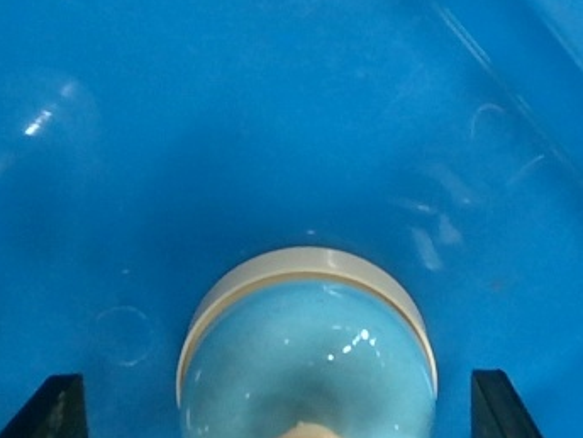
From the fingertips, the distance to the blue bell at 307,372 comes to 30 mm.
